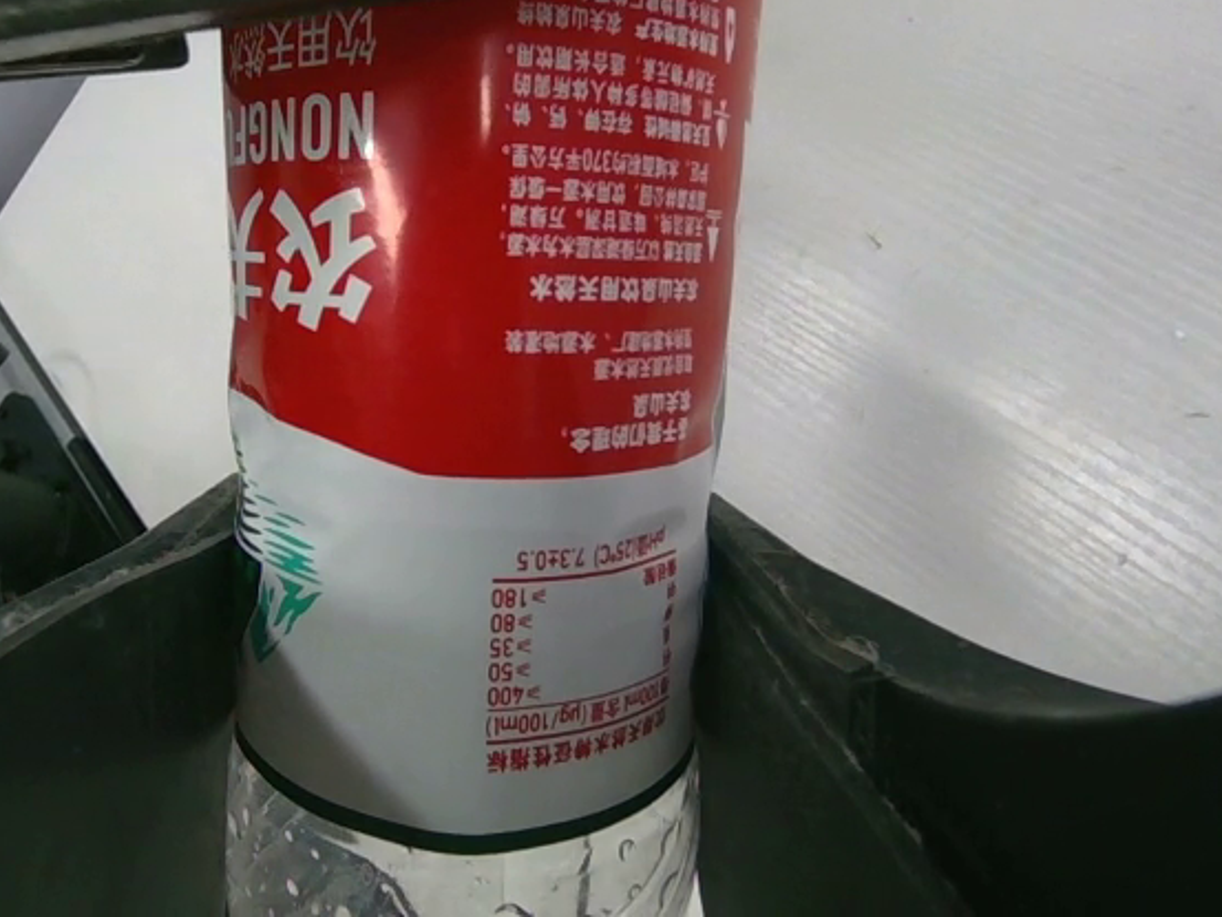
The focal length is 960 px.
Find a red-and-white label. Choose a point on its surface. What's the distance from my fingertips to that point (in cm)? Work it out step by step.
Where the fingertips would meet: pixel (469, 500), depth ≈ 14.9 cm
Red-and-white label: pixel (482, 138), depth ≈ 8.7 cm
Forward = object depth - fingertip depth = 8.7 - 14.9 = -6.2 cm
Right of the fingertips ≈ 0.2 cm
Down from the fingertips ≈ -4.0 cm
Straight-line distance = √(forward² + right² + down²) = √((-6.2)² + 0.2² + (-4.0)²) = 7.4 cm
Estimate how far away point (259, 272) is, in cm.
9.9
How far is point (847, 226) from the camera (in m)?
0.336
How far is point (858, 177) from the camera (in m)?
0.338
